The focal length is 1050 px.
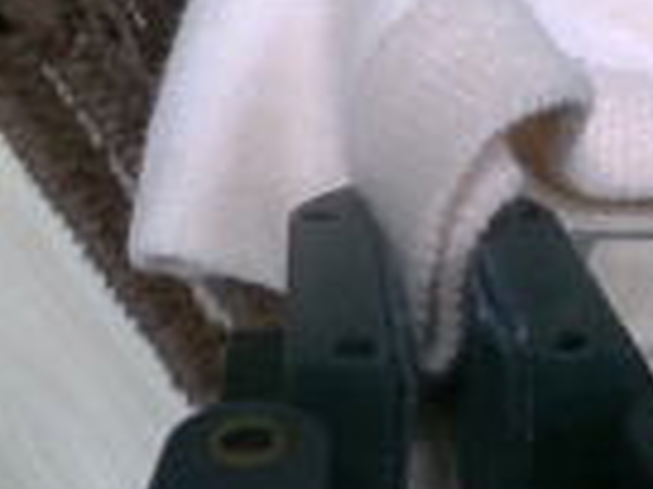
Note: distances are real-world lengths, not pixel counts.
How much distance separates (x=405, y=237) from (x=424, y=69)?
1.7 centimetres

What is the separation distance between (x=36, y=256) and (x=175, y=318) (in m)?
0.127

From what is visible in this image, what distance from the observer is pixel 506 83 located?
0.098m

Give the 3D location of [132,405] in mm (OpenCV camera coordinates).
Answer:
(-56, 46, 302)

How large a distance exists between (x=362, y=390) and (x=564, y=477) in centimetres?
1.6

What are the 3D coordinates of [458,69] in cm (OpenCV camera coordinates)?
(1.3, -1.7, 10.1)

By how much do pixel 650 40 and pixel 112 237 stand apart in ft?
0.333

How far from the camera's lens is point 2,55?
19.5cm

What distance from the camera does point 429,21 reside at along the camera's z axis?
0.347 feet

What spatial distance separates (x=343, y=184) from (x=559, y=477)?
5.5 centimetres

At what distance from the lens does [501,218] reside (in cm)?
10.4

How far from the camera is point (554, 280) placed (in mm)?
89

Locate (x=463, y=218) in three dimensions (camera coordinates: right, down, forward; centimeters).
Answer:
(1.3, -0.3, 10.0)

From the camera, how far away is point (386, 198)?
0.357ft

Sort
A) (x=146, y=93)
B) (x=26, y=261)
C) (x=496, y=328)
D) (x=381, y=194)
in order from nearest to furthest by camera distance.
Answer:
(x=496, y=328), (x=381, y=194), (x=146, y=93), (x=26, y=261)

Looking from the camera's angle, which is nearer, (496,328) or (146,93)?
(496,328)

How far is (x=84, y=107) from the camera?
9.28 inches

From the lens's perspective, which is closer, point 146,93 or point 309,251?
point 309,251

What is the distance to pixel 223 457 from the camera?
0.231 feet

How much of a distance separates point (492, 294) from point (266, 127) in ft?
0.164

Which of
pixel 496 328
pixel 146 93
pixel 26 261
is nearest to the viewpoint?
pixel 496 328

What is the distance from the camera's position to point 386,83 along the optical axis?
0.359 ft

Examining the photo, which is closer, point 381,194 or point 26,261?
point 381,194
